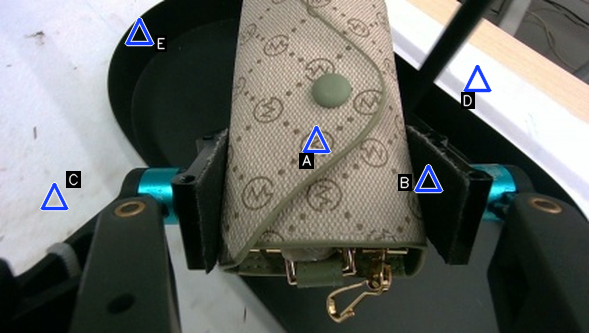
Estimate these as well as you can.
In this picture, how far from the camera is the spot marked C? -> around 159 millimeters
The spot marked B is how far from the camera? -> around 91 millimeters
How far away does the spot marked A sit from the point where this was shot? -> around 92 millimeters
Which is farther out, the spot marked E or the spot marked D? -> the spot marked D
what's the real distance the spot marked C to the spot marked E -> around 105 millimeters
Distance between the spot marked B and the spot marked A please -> around 36 millimeters
